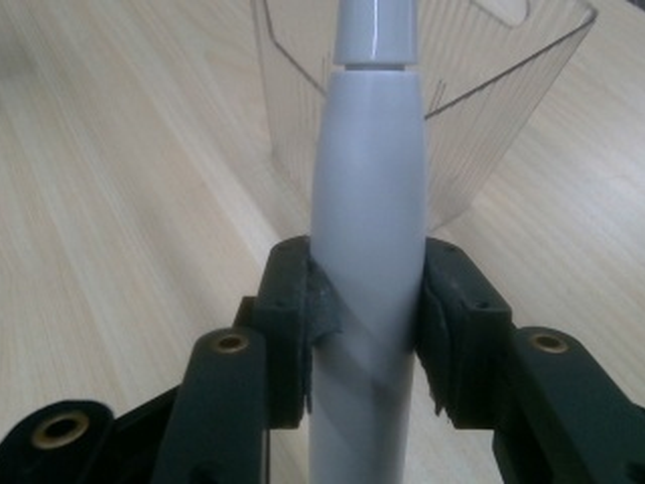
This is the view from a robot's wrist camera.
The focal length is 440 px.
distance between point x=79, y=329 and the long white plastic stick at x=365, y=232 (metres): 0.176
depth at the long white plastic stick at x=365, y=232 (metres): 0.085
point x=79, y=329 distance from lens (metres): 0.205
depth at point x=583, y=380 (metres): 0.060
